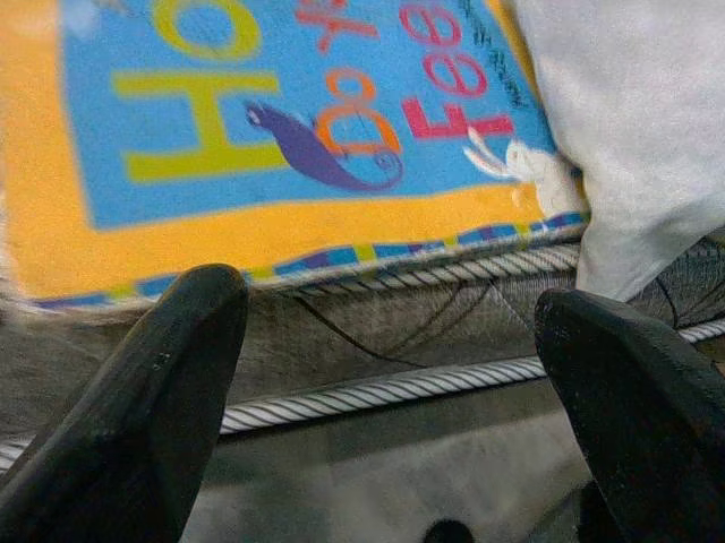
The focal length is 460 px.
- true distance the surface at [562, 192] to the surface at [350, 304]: 8.6 centimetres
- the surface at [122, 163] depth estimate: 12.5 centimetres
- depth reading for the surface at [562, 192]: 16.2 centimetres
